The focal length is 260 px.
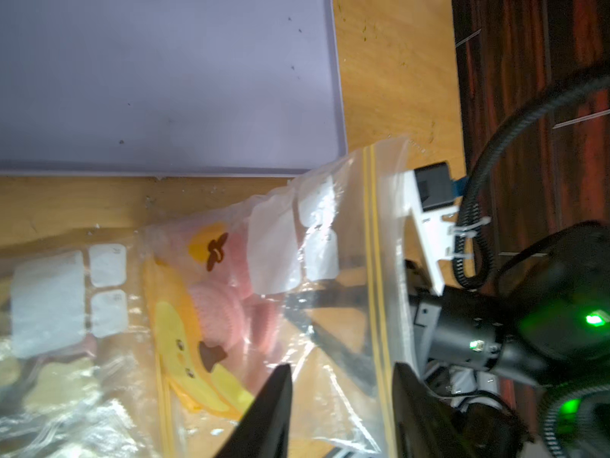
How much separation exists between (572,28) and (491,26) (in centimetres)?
14.3

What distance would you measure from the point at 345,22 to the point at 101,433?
0.457 meters

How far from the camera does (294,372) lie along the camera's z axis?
0.395 ft

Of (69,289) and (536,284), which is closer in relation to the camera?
(536,284)

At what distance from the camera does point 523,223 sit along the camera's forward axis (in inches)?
18.80

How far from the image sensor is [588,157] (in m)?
0.384

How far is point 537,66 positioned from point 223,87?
0.561 m

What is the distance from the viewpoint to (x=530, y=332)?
5.63 inches

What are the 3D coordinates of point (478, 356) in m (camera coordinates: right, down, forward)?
(0.124, 0.085, 0.168)

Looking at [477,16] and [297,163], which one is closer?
[297,163]

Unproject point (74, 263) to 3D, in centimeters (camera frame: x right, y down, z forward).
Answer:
(-14.6, 2.1, 18.5)

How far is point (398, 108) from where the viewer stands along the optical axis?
400 millimetres

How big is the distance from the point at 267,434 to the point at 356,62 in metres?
0.399

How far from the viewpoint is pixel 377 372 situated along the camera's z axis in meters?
0.115

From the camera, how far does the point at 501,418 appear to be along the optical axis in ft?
0.958

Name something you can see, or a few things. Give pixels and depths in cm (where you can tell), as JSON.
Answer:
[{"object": "lavender tray", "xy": [141, 78], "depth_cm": 22.4}, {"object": "yellow zip strip", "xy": [373, 245]}]

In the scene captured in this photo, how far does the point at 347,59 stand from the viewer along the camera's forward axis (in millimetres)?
342

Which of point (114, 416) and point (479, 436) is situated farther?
point (479, 436)
